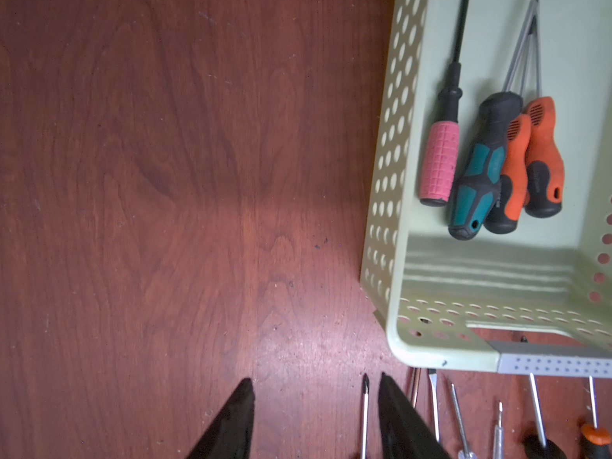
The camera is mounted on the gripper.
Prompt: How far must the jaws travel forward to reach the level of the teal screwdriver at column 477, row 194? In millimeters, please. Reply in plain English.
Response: Looking down the gripper's axis, the fingertips are behind the teal screwdriver at column 477, row 194 by 115 mm.

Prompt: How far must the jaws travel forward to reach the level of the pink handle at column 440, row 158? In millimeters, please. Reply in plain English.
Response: Looking down the gripper's axis, the fingertips are behind the pink handle at column 440, row 158 by 129 mm.

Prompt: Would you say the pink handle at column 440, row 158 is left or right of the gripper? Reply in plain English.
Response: The pink handle at column 440, row 158 is positioned to the gripper's right.

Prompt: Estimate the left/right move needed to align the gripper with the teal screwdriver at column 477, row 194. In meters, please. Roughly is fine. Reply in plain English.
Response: The side offset from the fingertips to the teal screwdriver at column 477, row 194 works out to 0.11 m right.

